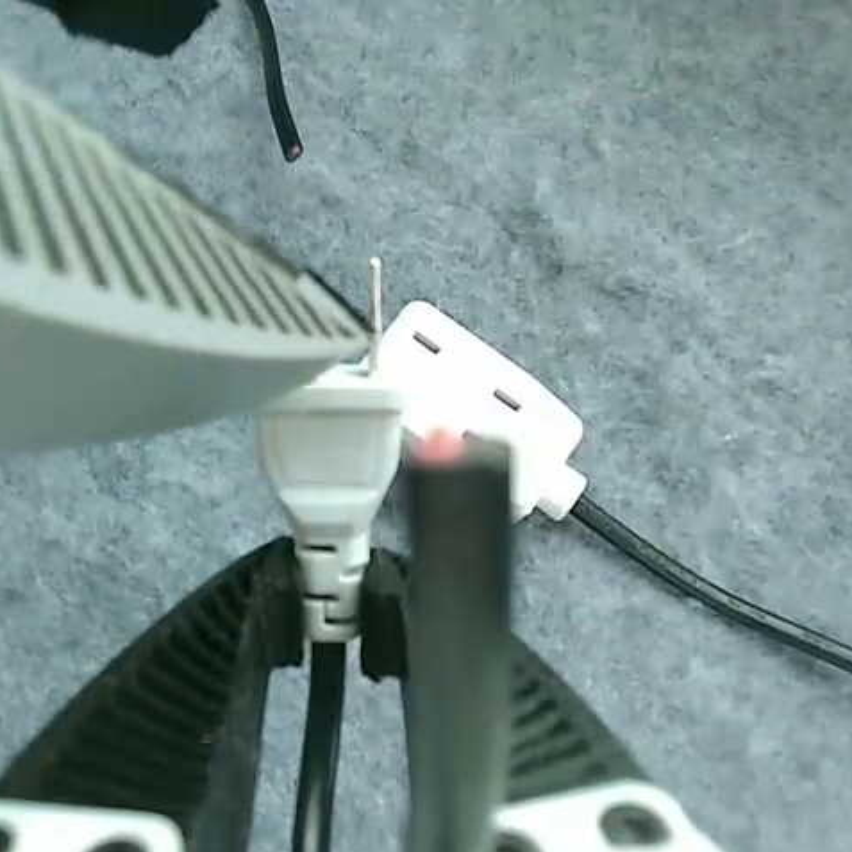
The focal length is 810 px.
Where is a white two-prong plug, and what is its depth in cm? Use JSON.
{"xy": [331, 433], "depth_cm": 11.4}
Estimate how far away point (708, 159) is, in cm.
24.2
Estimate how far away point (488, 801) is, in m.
0.077
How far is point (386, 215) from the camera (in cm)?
23.4
